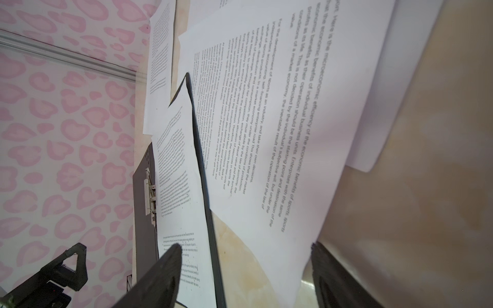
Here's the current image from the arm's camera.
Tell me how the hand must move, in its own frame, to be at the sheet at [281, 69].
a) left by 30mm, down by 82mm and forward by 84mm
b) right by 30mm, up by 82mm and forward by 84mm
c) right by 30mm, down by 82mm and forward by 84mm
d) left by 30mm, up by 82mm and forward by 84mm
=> b) right by 30mm, up by 82mm and forward by 84mm
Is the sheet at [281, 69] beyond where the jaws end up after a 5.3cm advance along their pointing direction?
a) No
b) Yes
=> b) Yes
